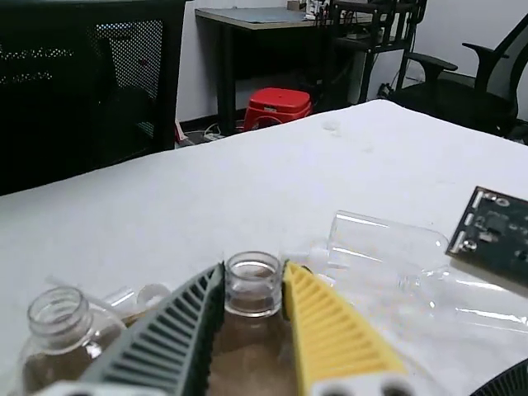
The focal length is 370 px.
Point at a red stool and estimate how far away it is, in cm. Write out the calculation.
Position in the image: (272, 106)
Edge pixels: (246, 111), (309, 98)
Apparent size = sqrt((309 - 246)**2 + (111 - 98)**2) = 64 px
Real size ~ 28.2 cm
Distance from the camera = focal length * real size / apparent size = 370 * 28.2 / 64 = 163.0 cm
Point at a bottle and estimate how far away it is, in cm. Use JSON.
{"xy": [72, 332], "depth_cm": 12.9}
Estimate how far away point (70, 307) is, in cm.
13.2
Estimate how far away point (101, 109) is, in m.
0.521
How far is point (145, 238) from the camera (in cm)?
34.1
